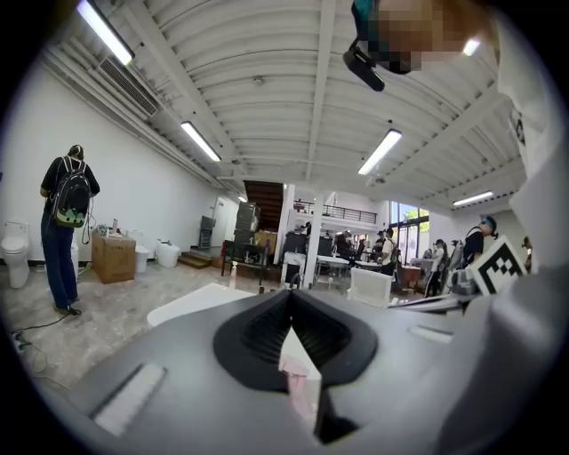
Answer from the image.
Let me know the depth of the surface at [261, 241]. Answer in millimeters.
3273 millimeters
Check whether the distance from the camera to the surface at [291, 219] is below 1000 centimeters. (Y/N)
Y
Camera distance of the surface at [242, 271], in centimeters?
314.3 centimeters
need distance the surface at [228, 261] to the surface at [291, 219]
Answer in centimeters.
246.9 centimeters
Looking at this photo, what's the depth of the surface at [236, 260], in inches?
122.0 inches
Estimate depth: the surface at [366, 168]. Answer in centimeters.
213.4 centimeters
